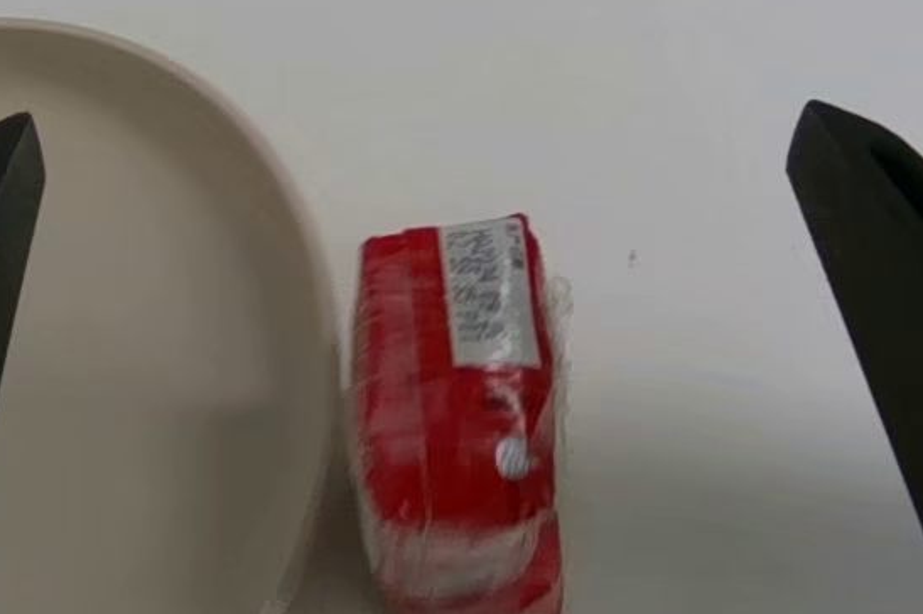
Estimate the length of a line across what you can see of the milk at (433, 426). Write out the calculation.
Physical size ≈ 3.3 cm
Edges: (354, 428), (556, 424)
Size in the image = √((556 − 354)² + (428 − 424)²) = 202 px
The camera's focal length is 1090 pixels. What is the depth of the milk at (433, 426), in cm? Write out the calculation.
Depth = focal length × physical size ÷ size in the image = 1090 × 3.3 ÷ 202 = 17.8 cm
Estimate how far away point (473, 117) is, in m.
0.294
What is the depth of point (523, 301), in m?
0.182
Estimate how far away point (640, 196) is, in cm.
27.2
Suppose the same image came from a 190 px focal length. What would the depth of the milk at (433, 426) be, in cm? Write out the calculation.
Depth = focal length × physical size ÷ size in the image = 190 × 3.3 ÷ 202 = 3.1 cm
